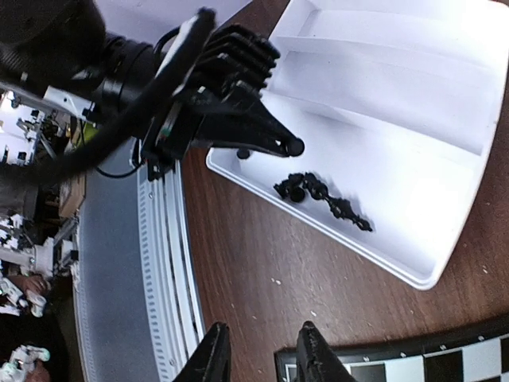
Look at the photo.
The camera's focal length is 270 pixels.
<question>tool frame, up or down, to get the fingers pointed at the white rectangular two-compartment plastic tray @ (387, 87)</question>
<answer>up</answer>
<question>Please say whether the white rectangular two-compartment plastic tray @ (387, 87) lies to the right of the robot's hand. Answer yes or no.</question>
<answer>yes</answer>
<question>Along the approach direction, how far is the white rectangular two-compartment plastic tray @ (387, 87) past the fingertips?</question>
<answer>19.8cm</answer>
